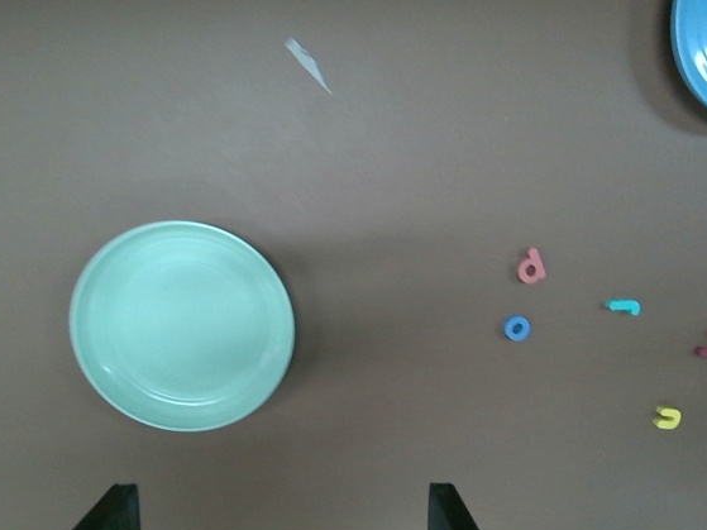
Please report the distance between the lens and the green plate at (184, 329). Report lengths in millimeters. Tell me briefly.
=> The green plate at (184, 329) lies at roughly 464 mm from the camera.
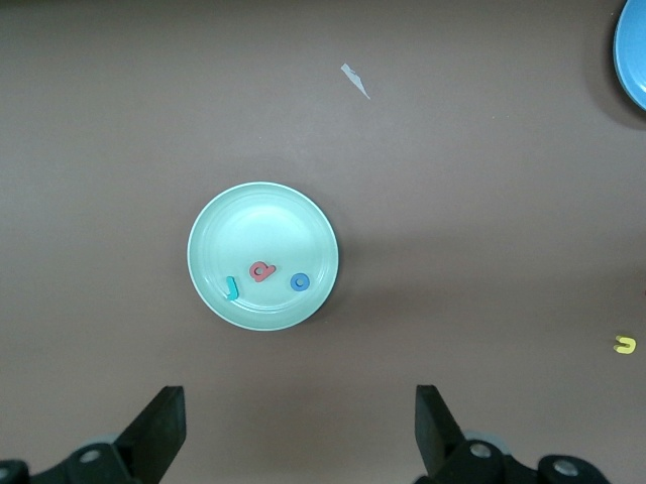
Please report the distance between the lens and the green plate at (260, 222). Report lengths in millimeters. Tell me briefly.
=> The green plate at (260, 222) lies at roughly 525 mm from the camera.
